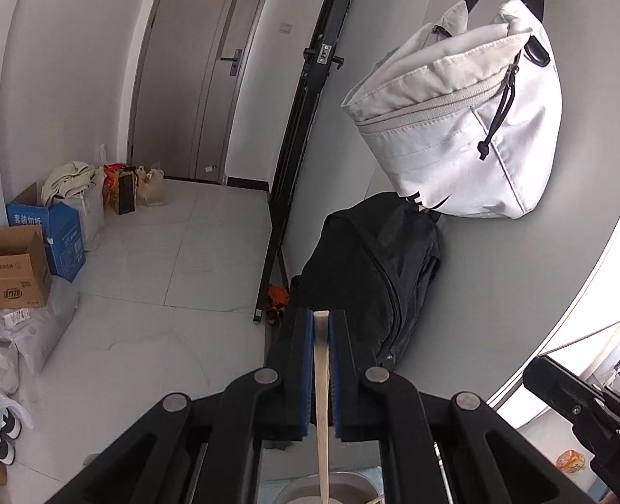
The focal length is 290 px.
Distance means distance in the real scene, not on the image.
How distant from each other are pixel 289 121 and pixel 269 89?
0.370 metres

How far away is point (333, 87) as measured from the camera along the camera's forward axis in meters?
1.015

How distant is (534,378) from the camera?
0.106 m

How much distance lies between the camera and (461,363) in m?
0.346

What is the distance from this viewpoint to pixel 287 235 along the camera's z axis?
1.460 meters

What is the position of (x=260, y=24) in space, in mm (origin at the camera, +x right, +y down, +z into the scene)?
(-372, -1649, 1634)

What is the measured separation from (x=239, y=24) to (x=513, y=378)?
7.827ft

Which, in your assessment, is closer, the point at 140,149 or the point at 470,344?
the point at 470,344

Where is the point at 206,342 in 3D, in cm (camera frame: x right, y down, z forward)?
(-37.7, 33.1, 98.6)

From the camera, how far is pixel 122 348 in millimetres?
832

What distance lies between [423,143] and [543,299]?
21.4cm

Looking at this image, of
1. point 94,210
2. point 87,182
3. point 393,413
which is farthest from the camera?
point 94,210

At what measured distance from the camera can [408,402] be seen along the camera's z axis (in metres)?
0.064

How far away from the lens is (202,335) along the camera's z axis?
101.1cm

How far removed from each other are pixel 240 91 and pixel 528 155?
215.5 cm

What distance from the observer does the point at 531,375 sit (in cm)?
10.9

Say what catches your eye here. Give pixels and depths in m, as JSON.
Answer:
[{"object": "pale wooden chopstick", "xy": [321, 398], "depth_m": 0.122}, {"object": "grey door", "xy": [205, 85], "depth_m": 1.836}, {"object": "white divided utensil holder", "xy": [293, 491], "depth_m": 0.213}, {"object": "white bag", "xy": [456, 128], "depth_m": 0.209}, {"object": "black backpack", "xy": [376, 270], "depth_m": 0.377}]

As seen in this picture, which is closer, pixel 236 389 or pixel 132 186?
pixel 236 389
